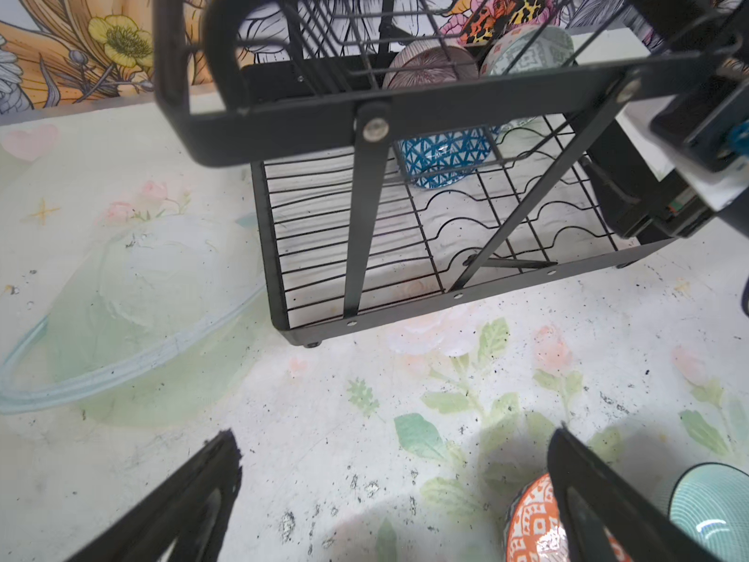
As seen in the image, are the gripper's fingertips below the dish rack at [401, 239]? yes
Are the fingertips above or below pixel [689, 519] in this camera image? above
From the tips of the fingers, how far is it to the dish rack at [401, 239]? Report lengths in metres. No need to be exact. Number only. 0.27
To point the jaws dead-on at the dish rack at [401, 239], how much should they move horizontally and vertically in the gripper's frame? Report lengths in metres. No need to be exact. right by 0.01, then down by 0.04
